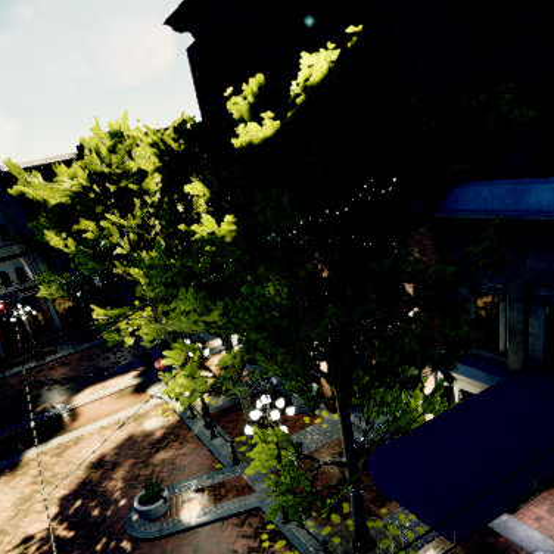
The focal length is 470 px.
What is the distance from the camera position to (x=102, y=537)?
12.6 meters

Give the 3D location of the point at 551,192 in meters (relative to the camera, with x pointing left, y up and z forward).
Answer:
(-4.57, 1.32, 8.46)

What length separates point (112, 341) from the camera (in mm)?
18101

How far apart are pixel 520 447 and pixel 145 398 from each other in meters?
17.0

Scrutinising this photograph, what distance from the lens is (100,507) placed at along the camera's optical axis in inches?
549

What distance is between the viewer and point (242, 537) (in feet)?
38.7

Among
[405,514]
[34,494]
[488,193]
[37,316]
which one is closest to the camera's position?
[488,193]

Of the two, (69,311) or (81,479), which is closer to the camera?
(81,479)

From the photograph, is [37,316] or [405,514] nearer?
[405,514]

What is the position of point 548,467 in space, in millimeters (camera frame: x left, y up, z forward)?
(-4759, -3391, 8047)

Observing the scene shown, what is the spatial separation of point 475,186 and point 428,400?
4327 millimetres

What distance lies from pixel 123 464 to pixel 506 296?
44.6 ft

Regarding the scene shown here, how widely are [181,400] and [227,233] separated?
8085 millimetres

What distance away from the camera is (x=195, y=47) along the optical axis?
17.7 m

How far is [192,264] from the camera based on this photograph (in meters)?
12.1

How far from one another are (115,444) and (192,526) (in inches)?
261

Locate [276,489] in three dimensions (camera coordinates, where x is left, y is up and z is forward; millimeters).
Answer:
(31, -4263, 8822)

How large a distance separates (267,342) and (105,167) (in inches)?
447

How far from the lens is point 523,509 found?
11103mm

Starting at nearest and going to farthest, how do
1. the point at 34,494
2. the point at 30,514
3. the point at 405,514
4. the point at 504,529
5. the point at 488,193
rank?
the point at 488,193
the point at 504,529
the point at 405,514
the point at 30,514
the point at 34,494

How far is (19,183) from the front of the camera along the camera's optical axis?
26262 millimetres

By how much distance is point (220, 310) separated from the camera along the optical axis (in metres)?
12.5

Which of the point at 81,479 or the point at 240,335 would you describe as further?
the point at 81,479
